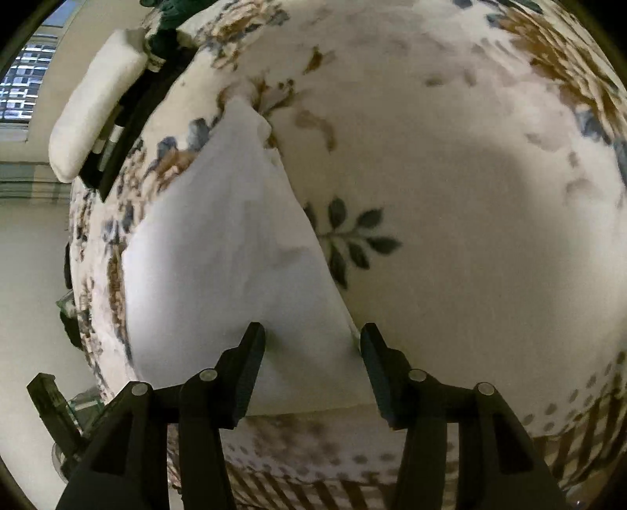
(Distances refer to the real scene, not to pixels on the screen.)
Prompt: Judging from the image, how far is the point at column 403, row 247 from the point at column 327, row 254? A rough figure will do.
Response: 5 centimetres

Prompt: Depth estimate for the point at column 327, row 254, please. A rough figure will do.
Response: 15 centimetres

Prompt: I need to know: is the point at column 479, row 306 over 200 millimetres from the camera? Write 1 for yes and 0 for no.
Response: 0

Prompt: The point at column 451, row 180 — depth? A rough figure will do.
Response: 11 centimetres

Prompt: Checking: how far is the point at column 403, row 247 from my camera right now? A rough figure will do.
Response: 12 centimetres

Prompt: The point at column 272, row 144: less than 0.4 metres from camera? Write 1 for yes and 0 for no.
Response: 1

